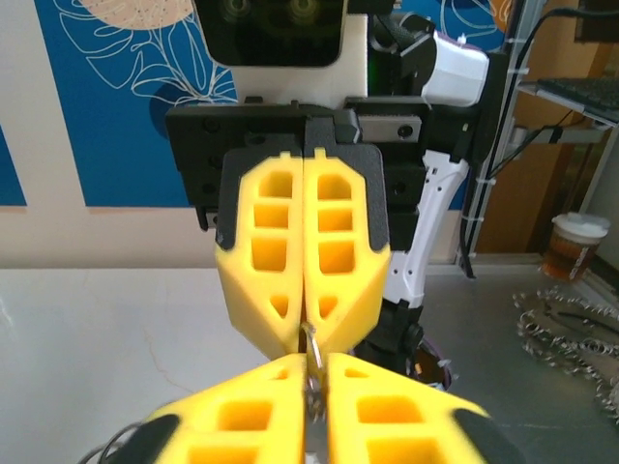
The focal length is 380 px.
<question>Compared with the spot at (496, 228), is the spot at (381, 55) closer to the camera?</question>
<answer>yes</answer>
<question>what depth is the spot at (378, 398) at</question>
<answer>2.8 inches</answer>
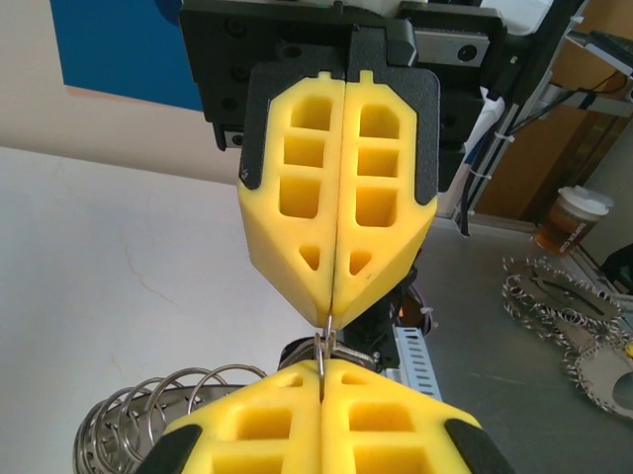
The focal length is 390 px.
<question>Compared with the spot at (100, 318), is the spot at (527, 174) closer to the camera?</question>
<answer>no</answer>
<question>what depth is the spot at (147, 36) at</question>
<answer>24.7 inches</answer>
